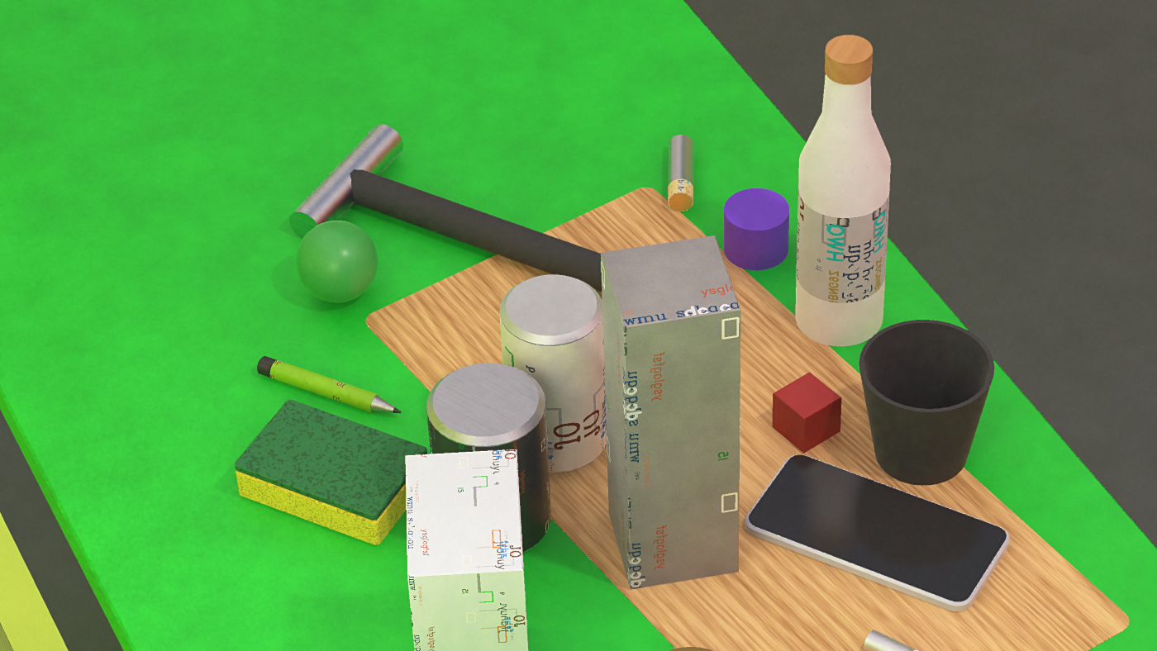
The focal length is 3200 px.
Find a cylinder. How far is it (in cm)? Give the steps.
Pixel: (756, 229)
Opposite edges: (756, 188), (756, 269)
Span in pixels = 269 - 188 = 81 px
Physical span: about 5.7 cm
Distance from the camera = focal length * physical span / span in pixels = 3200 * 5.7 / 81 = 225.2 cm
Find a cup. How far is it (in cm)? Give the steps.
Pixel: (924, 397)
Opposite edges: (891, 475), (940, 321)
Span in pixels = sqrt((940 - 891)^2 + (475 - 321)^2) = 162 px
Physical span: about 10.5 cm
Distance from the camera = focal length * physical span / span in pixels = 3200 * 10.5 / 162 = 207.4 cm
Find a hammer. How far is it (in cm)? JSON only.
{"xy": [435, 212], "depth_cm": 225.3}
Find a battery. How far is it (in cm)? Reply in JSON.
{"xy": [680, 173], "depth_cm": 228.4}
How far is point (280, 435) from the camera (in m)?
2.083
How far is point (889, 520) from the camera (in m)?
2.040
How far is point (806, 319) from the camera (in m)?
2.172
